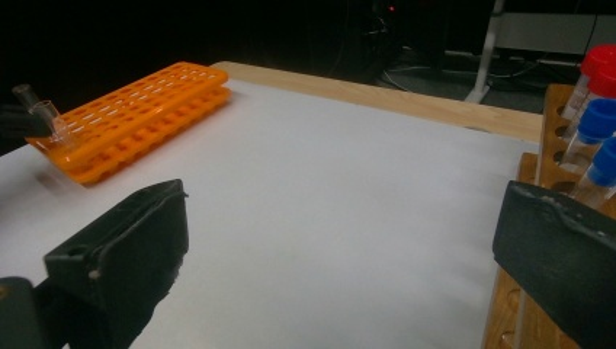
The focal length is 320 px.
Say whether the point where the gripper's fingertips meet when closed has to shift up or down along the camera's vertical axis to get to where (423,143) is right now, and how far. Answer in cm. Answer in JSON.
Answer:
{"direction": "up", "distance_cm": 4.4}

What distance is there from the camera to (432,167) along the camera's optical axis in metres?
0.321

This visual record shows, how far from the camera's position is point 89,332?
0.058 metres

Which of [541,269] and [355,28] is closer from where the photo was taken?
[541,269]

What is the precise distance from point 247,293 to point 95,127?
0.967 feet

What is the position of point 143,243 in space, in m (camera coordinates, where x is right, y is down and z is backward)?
(-0.035, 0.015, -0.067)

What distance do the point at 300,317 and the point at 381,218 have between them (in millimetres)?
110

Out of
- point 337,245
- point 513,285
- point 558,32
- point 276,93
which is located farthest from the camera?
point 558,32

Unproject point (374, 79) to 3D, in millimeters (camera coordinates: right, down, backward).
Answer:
(394, -559, -1841)

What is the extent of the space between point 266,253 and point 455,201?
17.5 cm

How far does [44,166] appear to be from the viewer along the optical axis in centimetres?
41.2

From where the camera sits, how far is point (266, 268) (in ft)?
0.838

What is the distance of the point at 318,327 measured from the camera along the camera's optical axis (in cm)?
21.4

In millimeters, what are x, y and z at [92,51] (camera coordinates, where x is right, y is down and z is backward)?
(-604, -347, -881)

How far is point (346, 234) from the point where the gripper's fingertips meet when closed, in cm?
16.7

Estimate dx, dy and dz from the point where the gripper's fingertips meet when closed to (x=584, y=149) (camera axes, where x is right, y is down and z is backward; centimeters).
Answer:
(13.9, -2.2, -5.4)

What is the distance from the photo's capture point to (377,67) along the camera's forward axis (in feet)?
6.053

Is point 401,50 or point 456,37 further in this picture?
point 401,50

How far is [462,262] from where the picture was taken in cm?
23.7

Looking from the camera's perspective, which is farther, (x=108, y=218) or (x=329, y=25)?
(x=329, y=25)

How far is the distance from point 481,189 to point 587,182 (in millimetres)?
144

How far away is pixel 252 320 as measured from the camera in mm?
224

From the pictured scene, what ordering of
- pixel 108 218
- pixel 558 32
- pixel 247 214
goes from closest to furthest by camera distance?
pixel 108 218, pixel 247 214, pixel 558 32

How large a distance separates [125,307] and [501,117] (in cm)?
46.1

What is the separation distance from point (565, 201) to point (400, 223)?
8.18 inches

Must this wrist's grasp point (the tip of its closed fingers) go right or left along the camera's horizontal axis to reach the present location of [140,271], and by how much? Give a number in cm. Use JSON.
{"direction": "left", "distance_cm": 4.4}

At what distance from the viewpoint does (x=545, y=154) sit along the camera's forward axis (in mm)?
191
